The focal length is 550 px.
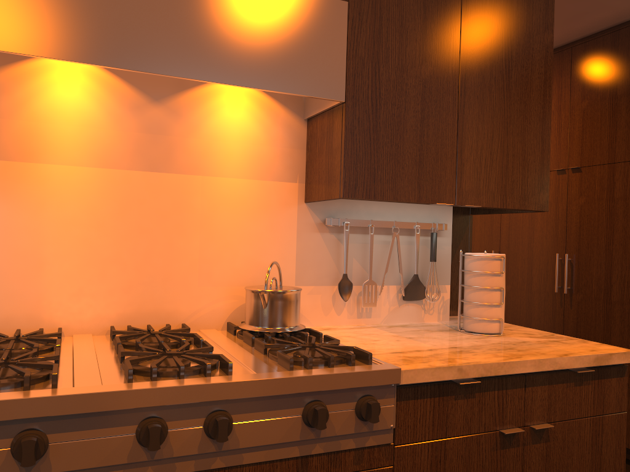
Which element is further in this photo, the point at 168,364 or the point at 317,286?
the point at 317,286

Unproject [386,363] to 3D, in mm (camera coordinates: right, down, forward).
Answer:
(186, 334, 1429)

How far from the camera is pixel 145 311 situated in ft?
5.83

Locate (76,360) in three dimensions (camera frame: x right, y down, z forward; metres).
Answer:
(-0.59, 0.31, 1.36)

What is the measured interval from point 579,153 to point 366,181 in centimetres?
231

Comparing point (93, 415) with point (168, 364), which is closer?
point (93, 415)

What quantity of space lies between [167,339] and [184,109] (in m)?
0.76

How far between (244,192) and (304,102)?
1.32 ft

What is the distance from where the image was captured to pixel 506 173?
6.56 feet

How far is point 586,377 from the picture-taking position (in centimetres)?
169

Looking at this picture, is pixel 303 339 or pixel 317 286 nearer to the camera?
pixel 303 339

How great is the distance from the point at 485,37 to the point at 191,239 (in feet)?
4.14

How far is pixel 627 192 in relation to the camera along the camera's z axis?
3160mm

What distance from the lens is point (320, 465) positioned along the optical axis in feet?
4.34

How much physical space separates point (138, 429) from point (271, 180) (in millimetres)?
1038

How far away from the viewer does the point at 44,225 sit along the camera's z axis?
1656 mm

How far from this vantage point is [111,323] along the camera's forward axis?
5.69 feet

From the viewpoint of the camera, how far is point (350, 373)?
1319 mm

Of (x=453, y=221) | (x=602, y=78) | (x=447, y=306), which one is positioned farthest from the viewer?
(x=602, y=78)

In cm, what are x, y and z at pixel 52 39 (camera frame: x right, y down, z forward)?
(-66, -50, 138)

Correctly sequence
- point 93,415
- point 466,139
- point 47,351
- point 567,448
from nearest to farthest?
point 93,415
point 47,351
point 567,448
point 466,139

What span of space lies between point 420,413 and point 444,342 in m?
0.40

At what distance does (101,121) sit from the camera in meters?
1.72
